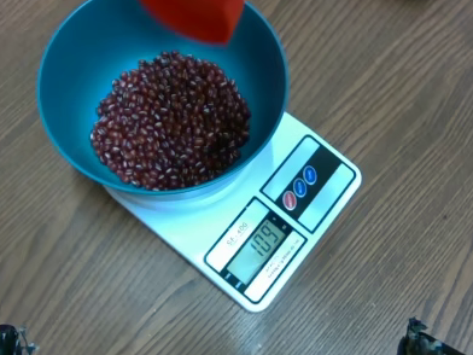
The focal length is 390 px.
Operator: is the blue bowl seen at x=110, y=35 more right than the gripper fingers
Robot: no
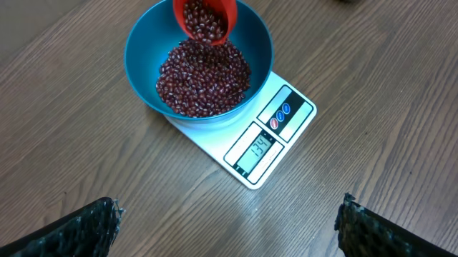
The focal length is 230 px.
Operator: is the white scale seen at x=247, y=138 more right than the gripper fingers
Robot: yes
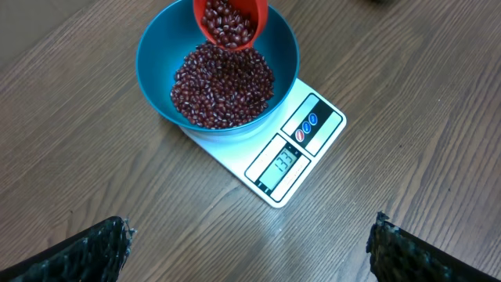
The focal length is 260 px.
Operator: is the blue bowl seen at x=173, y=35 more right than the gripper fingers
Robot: no
